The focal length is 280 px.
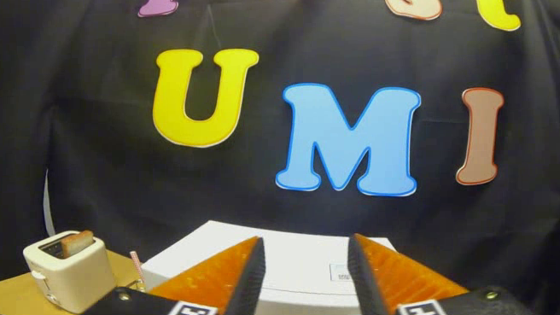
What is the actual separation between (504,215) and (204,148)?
0.809 metres

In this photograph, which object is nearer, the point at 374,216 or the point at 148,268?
the point at 148,268

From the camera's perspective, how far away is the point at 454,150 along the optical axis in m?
0.569

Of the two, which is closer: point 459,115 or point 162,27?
point 459,115

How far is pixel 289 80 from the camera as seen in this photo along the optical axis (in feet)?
2.045

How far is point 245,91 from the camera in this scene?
638 millimetres

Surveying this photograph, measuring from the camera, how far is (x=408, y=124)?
57.7cm

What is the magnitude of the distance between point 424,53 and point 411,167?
0.327 meters

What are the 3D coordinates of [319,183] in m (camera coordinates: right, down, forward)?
(0.086, 0.066, 0.611)

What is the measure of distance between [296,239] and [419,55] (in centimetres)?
55.9

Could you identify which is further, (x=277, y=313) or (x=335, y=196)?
(x=335, y=196)

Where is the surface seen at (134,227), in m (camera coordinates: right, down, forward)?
(-0.422, 0.241, 0.711)

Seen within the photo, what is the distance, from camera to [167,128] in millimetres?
666

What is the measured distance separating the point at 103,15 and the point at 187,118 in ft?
1.958

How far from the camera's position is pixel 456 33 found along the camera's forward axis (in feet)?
1.854

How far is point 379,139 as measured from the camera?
1.926 feet

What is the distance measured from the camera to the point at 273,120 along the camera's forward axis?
627 millimetres

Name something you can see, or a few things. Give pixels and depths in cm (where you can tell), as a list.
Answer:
- wooden bench (13, 304)
- white microwave (303, 304): 29.3 cm
- toaster (68, 270)
